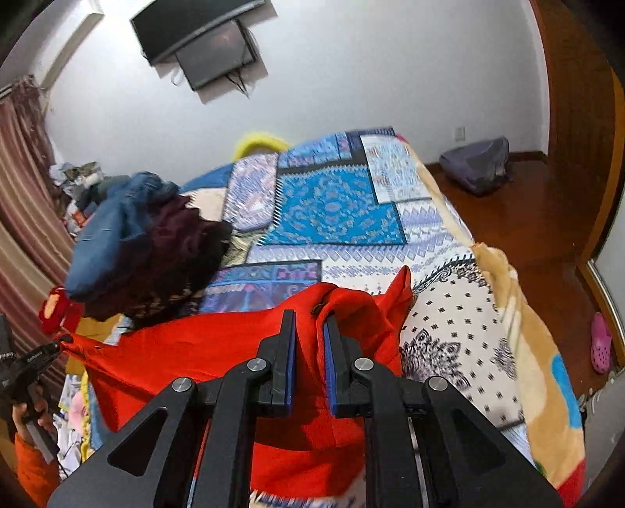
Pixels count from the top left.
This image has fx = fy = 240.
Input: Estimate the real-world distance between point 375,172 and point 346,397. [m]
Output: 0.538
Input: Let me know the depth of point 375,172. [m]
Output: 0.519
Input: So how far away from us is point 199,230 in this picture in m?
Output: 0.383
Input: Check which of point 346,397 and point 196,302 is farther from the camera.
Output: point 196,302
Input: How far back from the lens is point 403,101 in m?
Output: 1.042
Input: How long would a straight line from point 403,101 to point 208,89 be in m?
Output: 1.093
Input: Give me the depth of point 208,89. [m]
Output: 1.018
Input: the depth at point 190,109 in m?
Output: 1.092
